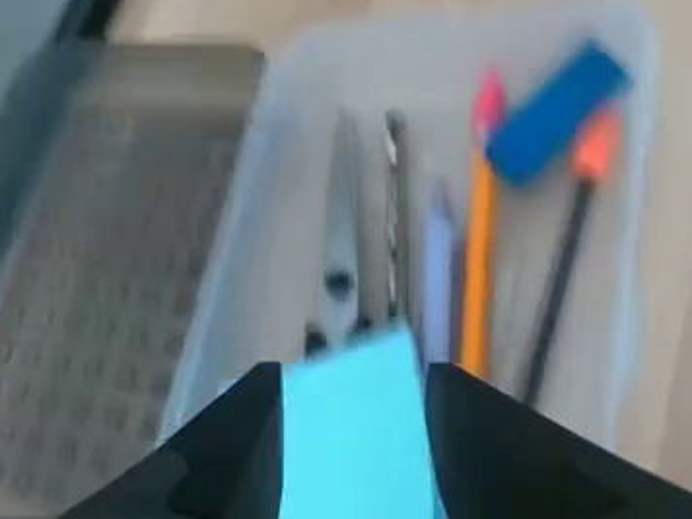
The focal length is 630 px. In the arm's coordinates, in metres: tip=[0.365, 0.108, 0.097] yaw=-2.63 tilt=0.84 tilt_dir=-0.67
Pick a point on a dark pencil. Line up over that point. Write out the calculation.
Dark pencil: at (566, 269)
Where the gripper would land: (465, 467)
Error right in the picture ≈ 0.040 m
Error up in the picture ≈ 0.059 m
Picture right, in the arm's axes = (cos(yaw), sin(yaw)) = (cos(-2.63), sin(-2.63)) = (-0.872, -0.490)
Picture up, in the arm's axes = (-sin(yaw), cos(yaw)) = (0.490, -0.872)
Move = error right × picture right + error up × picture up = 0.040 × (-0.872, -0.490) + 0.059 × (0.490, -0.872) = (-0.006, -0.071) m
New position = tip + move = (0.365, 0.108) + (-0.006, -0.071) = (0.359, 0.037) m
Distance to move = √((-0.006)² + (-0.071)²) = 0.071 m
Lined up already (within 0.02 m)? 0.071 ≥ 0.02, so no
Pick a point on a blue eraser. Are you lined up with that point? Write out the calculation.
Blue eraser: at (558, 88)
Where the gripper would land: (465, 467)
Error right in the picture ≈ 0.048 m
Error up in the picture ≈ 0.116 m
Picture right, in the arm's axes = (cos(yaw), sin(yaw)) = (cos(-2.63), sin(-2.63)) = (-0.872, -0.490)
Picture up, in the arm's axes = (-sin(yaw), cos(yaw)) = (0.490, -0.872)
Move = error right × picture right + error up × picture up = 0.048 × (-0.872, -0.490) + 0.116 × (0.490, -0.872) = (0.015, -0.125) m
New position = tip + move = (0.365, 0.108) + (0.015, -0.125) = (0.380, -0.017) m
Distance to move = √(0.015² + (-0.125)²) = 0.126 m
Lined up (within 0.02 m)? 0.126 ≥ 0.02, so no
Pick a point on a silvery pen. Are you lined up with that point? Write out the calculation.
Silvery pen: at (393, 220)
Where the gripper would land: (465, 467)
Error right in the picture ≈ -0.015 m
Error up in the picture ≈ 0.088 m
Picture right, in the arm's axes = (cos(yaw), sin(yaw)) = (cos(-2.63), sin(-2.63)) = (-0.872, -0.490)
Picture up, in the arm's axes = (-sin(yaw), cos(yaw)) = (0.490, -0.872)
Move = error right × picture right + error up × picture up = -0.015 × (-0.872, -0.490) + 0.088 × (0.490, -0.872) = (0.056, -0.069) m
New position = tip + move = (0.365, 0.108) + (0.056, -0.069) = (0.421, 0.039) m
Distance to move = √(0.056² + (-0.069)²) = 0.089 m
Lined up (within 0.02 m)? 0.089 ≥ 0.02, so no
